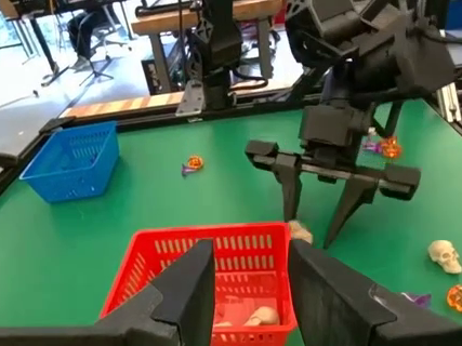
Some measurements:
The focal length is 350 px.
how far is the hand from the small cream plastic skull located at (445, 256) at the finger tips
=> 29.4 cm
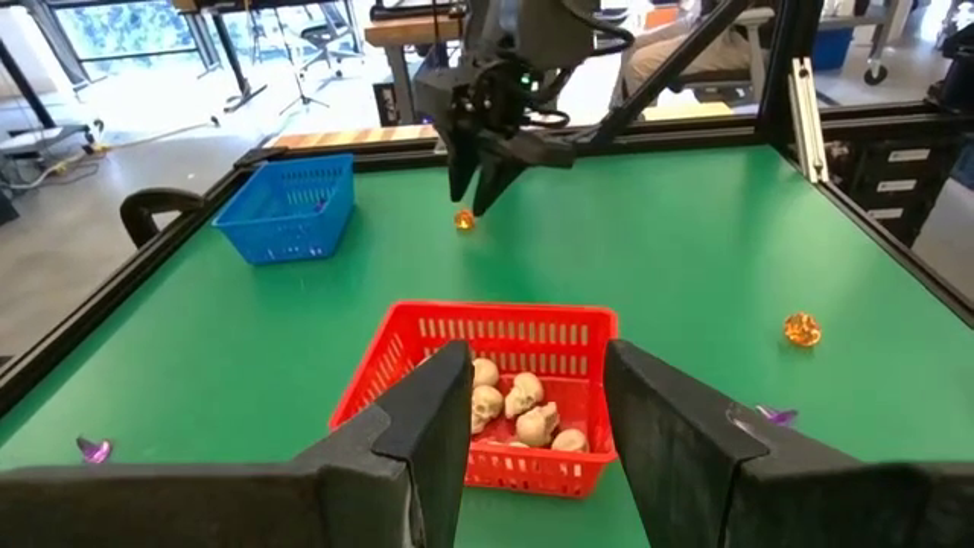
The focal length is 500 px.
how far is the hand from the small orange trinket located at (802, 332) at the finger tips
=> 31.4 cm
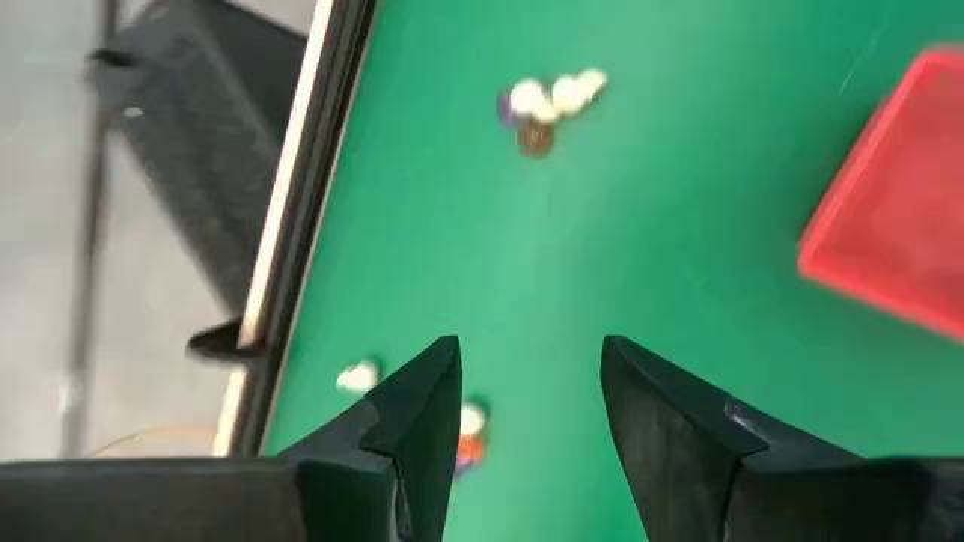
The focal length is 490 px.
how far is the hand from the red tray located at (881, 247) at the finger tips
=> 29.2 cm
